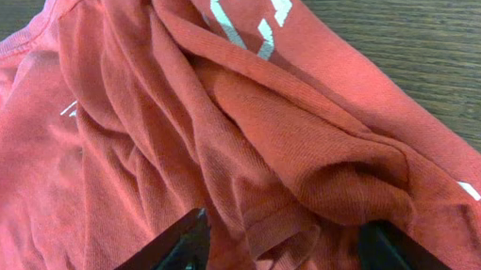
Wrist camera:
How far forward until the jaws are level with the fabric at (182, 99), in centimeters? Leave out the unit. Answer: 3.8
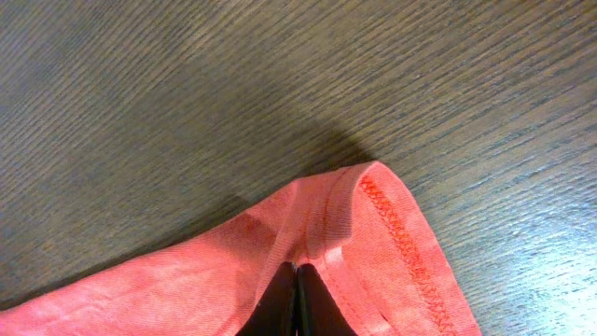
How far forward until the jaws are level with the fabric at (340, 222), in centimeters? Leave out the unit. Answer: 1.8
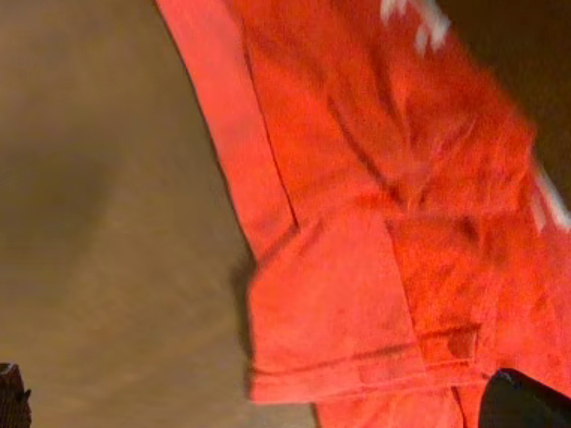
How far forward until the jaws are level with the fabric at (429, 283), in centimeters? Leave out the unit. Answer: 15.5
